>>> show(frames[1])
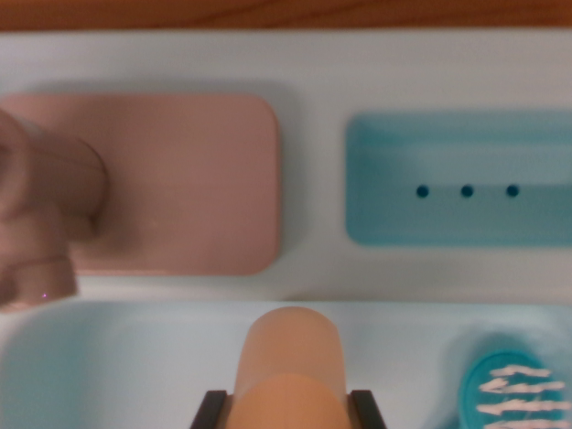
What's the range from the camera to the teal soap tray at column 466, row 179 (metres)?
0.207m
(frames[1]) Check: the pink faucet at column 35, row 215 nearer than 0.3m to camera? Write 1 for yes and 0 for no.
1
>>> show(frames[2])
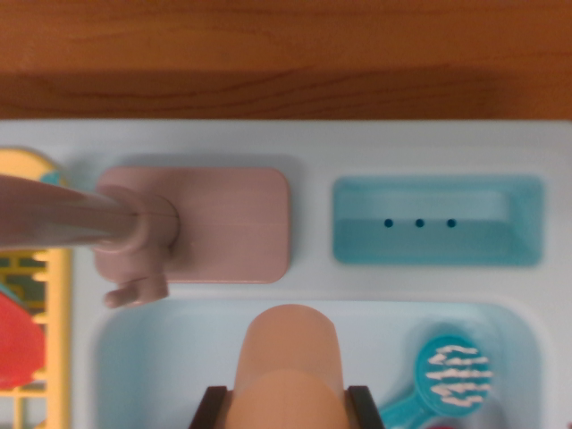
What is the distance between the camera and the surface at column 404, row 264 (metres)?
0.245m
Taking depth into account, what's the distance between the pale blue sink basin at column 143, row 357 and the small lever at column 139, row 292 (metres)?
0.116m
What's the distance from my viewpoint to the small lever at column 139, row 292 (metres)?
0.197m
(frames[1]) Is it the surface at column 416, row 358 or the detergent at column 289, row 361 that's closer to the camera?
the detergent at column 289, row 361
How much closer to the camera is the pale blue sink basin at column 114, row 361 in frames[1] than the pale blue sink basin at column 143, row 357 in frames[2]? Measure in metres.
0.072m
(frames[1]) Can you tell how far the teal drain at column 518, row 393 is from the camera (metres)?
0.197m
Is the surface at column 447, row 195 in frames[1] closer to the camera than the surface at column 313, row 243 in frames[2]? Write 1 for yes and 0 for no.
1
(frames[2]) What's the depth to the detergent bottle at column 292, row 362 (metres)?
0.134m
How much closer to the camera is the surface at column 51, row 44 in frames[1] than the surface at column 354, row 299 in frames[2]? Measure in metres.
0.072m
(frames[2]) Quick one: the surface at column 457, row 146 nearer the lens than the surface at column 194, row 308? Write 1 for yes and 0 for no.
1
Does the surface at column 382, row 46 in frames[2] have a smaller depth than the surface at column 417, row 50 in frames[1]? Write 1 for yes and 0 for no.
0
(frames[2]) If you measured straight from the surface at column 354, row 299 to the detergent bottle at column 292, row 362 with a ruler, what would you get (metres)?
0.115m
